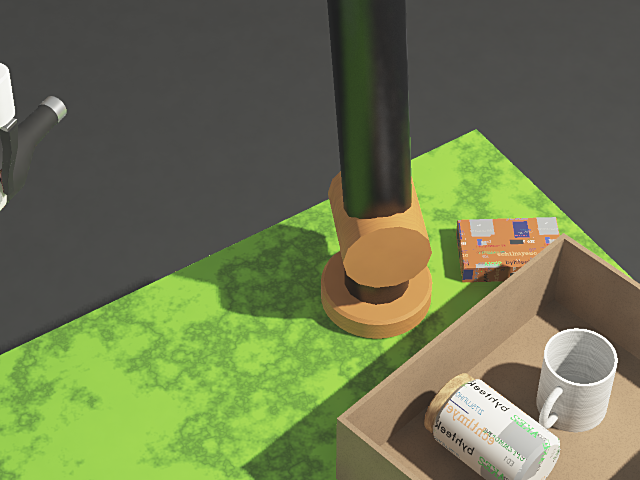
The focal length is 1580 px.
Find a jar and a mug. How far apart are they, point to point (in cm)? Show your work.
Jar: pixel (490, 432), depth: about 179.3 cm
Mug: pixel (579, 366), depth: about 193.2 cm
Offset across the image: about 14.0 cm
Depth offset = 193.2 - 179.3 = 13.9 cm
Total distance = sqrt(offset across the image^2 + depth offset^2) = sqrt(14.0^2 + 13.9^2) = 19.7 cm
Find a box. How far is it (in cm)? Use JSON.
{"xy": [501, 245], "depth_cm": 206.2}
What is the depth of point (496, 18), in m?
3.571
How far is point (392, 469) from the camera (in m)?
1.732
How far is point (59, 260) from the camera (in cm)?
307.7
